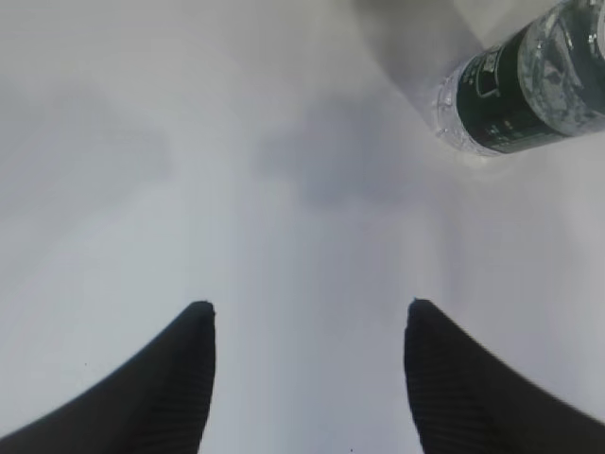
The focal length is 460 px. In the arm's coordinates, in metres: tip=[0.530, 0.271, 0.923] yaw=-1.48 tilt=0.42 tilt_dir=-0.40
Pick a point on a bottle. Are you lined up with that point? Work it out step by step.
Bottle: pixel (532, 92)
Spot straight below the gripper: (257, 269)
Offset right in the image ≈ 0.103 m
Offset up in the image ≈ 0.082 m
Image right, in the arm's axes = (cos(yaw), sin(yaw)) = (cos(-1.48), sin(-1.48)) = (0.091, -0.996)
Image up, in the arm's axes = (-sin(yaw), cos(yaw)) = (0.996, 0.091)
Move = offset right × image right + offset up × image up = 0.103 × (0.091, -0.996) + 0.082 × (0.996, 0.091) = (0.091, -0.095) m
Goal = tip + move = (0.530, 0.271) + (0.091, -0.095) = (0.621, 0.176) m
Length of the move = √(0.091² + (-0.095)²) = 0.132 m
Lined up (within 0.02 m)? 0.132 ≥ 0.02, so no
